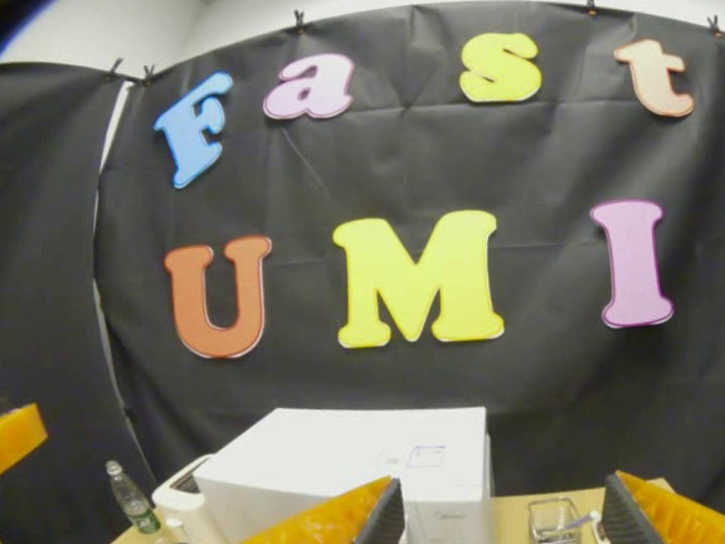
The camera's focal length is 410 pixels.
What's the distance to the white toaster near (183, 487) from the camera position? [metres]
Close to 0.607 m.
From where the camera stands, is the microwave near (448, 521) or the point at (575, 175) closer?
the microwave near (448, 521)
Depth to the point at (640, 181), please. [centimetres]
It's 72.1 cm away.
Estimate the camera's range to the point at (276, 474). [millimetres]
It's 486 mm away.
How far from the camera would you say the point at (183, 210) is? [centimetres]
It's 103.0 cm away.
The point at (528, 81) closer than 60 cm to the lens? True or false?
False.
